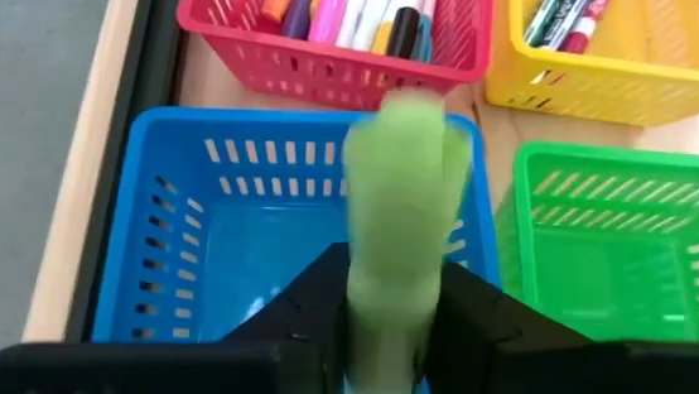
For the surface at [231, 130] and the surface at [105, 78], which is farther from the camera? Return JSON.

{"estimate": "surface at [105, 78]"}

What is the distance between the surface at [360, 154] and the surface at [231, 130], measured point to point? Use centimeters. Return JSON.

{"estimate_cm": 8.2}

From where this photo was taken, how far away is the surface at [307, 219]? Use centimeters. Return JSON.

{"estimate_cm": 17.8}

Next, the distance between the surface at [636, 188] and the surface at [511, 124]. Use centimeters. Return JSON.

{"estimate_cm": 6.7}

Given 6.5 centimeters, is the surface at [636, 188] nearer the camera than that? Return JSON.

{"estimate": false}

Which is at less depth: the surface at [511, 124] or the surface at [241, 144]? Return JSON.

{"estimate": "surface at [241, 144]"}

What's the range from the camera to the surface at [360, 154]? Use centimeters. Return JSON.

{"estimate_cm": 6.9}

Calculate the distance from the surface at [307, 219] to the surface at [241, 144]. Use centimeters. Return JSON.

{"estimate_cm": 4.9}

